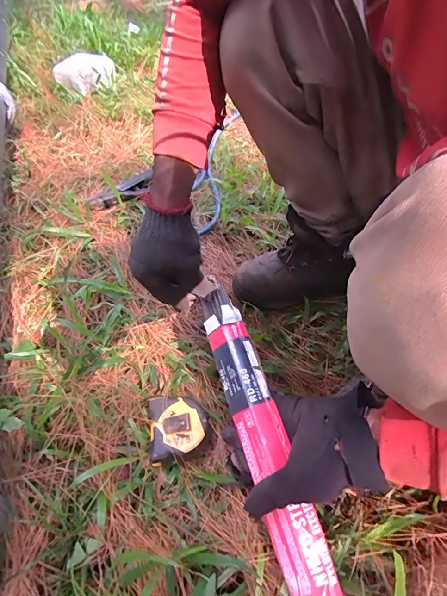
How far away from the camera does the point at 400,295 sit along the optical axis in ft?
0.508

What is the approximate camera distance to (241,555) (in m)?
0.378

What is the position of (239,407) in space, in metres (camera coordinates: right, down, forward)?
(0.019, 0.129, 0.419)

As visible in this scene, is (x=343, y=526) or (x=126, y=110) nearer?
(x=343, y=526)

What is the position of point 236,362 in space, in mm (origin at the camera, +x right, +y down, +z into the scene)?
(16, 79, 436)

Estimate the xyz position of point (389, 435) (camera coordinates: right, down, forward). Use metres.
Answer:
(0.152, 0.125, 0.324)

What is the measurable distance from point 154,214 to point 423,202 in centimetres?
32.7

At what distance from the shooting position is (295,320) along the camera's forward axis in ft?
1.933

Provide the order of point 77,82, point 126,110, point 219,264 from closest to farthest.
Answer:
point 219,264 < point 126,110 < point 77,82

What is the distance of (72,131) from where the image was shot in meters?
1.071

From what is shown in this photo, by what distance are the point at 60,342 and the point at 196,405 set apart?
24.7 cm

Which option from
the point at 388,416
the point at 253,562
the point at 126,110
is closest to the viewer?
the point at 388,416

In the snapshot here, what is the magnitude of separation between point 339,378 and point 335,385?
0.012m

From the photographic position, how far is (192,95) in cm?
39.4

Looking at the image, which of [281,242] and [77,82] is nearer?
[281,242]

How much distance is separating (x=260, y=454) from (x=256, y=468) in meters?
0.016

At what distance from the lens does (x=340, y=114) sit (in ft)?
1.192

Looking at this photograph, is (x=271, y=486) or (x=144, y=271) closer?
(x=271, y=486)

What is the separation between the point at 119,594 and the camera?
0.342m

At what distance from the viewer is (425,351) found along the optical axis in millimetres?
149

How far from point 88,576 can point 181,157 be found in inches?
18.67

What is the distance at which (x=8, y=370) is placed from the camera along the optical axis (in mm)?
539

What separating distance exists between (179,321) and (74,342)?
0.168 metres
